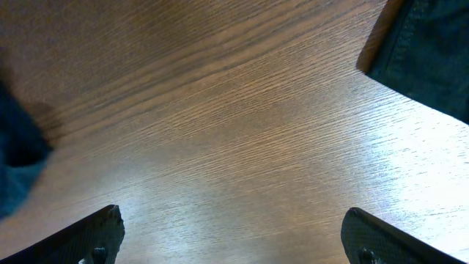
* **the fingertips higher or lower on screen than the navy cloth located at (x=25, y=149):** lower
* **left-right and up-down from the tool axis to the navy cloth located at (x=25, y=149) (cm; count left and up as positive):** 24.0, -6.1
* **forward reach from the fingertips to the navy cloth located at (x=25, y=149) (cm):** 16.5
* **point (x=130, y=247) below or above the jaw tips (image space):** below
